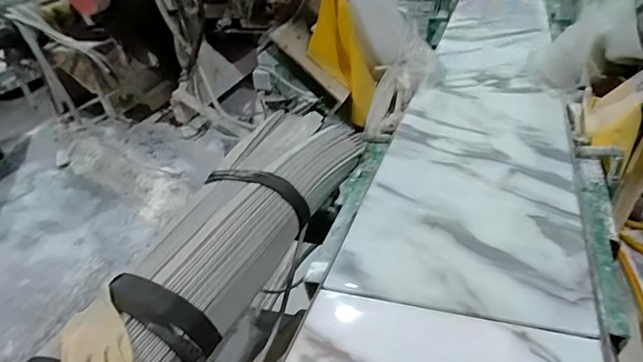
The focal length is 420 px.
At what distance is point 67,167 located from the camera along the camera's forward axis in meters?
2.61

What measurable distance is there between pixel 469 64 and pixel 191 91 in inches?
69.39

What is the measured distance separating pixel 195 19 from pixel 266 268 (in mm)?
1930

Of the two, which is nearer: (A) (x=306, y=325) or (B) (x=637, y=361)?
(A) (x=306, y=325)

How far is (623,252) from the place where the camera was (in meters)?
1.61

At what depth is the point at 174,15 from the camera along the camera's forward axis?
105.23 inches

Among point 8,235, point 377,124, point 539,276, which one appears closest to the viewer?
point 539,276

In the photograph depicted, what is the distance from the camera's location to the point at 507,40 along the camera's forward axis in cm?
181.9

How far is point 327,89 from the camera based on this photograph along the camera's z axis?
1401 mm

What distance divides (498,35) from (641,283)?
3.918 ft

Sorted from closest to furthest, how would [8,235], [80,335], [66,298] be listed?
[80,335] → [66,298] → [8,235]

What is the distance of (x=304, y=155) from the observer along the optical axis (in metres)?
1.18

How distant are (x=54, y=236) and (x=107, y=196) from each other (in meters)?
0.32

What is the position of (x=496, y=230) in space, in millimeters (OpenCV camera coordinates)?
(351, 98, 802)

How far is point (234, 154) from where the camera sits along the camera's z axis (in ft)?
4.04

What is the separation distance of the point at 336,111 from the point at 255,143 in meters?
0.32

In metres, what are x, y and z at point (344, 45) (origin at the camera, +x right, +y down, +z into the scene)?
(0.080, -0.428, 1.384)

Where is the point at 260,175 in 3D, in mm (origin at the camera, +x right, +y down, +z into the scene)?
(-146, -11, 1082)

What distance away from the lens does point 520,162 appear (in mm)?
988

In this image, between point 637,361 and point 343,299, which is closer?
point 343,299

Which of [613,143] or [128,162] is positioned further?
[128,162]

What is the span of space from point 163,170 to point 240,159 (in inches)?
58.55

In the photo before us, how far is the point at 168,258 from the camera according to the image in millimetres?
947
